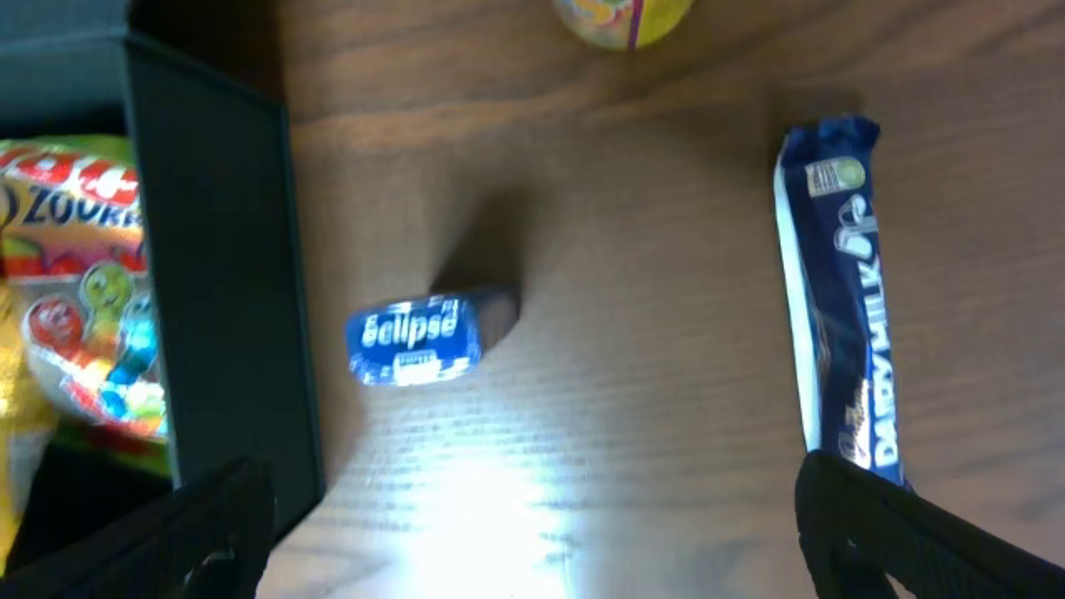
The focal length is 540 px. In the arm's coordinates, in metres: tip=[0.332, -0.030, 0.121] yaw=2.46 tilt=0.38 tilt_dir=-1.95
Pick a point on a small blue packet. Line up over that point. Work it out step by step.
Small blue packet: at (423, 338)
Spot straight below the gripper: (566, 361)
Gap right in the picture: about -0.037 m
Gap up in the picture: about 0.019 m
Picture right, in the arm's axes = (cos(yaw), sin(yaw)) = (cos(2.46), sin(2.46)) = (-0.777, 0.630)
Picture up, in the arm's axes = (-sin(yaw), cos(yaw)) = (-0.630, -0.777)
Move = gap right * picture right + gap up * picture up = -0.037 * (-0.777, 0.630) + 0.019 * (-0.630, -0.777) = (0.017, -0.038) m
New position = tip + move = (0.332, -0.030) + (0.017, -0.038) = (0.349, -0.068) m
Distance to move = sqrt(0.017^2 + (-0.038)^2) = 0.042 m
Lined up before the move (within 0.02 m)? 0.042 >= 0.02, so no
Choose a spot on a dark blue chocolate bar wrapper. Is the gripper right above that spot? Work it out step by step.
Dark blue chocolate bar wrapper: at (822, 180)
Spot straight below the gripper: (566, 361)
Gap right in the picture: about 0.088 m
Gap up in the picture: about 0.070 m
Picture right, in the arm's axes = (cos(yaw), sin(yaw)) = (cos(2.46), sin(2.46)) = (-0.777, 0.630)
Picture up, in the arm's axes = (-sin(yaw), cos(yaw)) = (-0.630, -0.777)
Move = gap right * picture right + gap up * picture up = 0.088 * (-0.777, 0.630) + 0.070 * (-0.630, -0.777) = (-0.112, 0.001) m
New position = tip + move = (0.332, -0.030) + (-0.112, 0.001) = (0.220, -0.029) m
Distance to move = sqrt((-0.112)^2 + 0.001^2) = 0.112 m
Lined up (within 0.02 m)? 0.112 >= 0.02, so no
